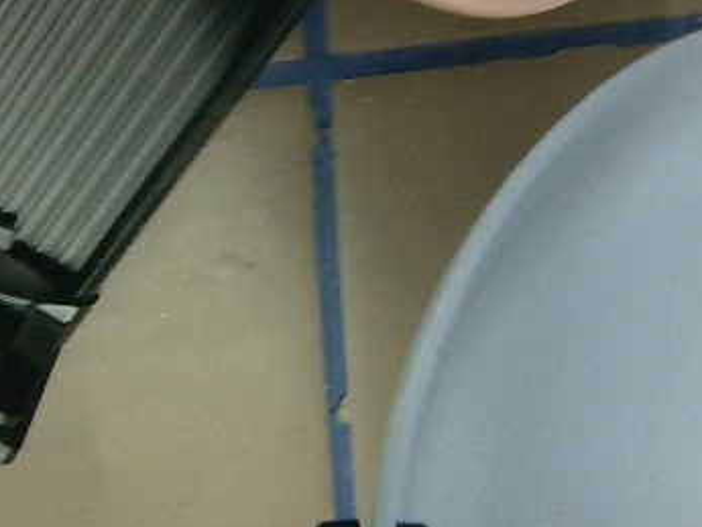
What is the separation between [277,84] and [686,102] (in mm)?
211

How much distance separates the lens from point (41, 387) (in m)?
0.360

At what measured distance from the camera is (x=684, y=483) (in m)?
0.219

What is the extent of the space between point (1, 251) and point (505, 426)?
0.233m

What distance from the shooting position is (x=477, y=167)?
1.291ft

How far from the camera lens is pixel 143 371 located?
1.330ft

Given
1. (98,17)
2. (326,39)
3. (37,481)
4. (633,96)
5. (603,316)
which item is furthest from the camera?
(37,481)

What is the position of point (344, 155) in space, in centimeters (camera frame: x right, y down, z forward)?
(-0.3, -4.4, 38.3)

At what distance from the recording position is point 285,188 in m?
0.385

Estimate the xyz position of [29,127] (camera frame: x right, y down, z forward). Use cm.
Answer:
(-12.2, -5.2, 35.2)

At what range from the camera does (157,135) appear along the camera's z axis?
361 mm

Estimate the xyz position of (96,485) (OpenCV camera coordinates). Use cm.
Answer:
(-11.5, 10.0, 42.3)

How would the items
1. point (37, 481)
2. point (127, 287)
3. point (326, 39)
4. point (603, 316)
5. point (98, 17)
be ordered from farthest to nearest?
point (37, 481) > point (127, 287) > point (326, 39) > point (98, 17) > point (603, 316)

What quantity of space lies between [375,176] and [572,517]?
0.202 m

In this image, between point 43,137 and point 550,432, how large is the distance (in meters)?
0.232

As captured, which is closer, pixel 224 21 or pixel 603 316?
pixel 603 316

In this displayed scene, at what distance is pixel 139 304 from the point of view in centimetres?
39.3

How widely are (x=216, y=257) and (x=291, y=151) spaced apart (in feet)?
0.179

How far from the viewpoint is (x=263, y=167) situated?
380mm

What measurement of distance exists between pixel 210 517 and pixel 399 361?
0.380ft

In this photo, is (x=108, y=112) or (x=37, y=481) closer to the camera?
(x=108, y=112)

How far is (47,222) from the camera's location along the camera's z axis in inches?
14.37
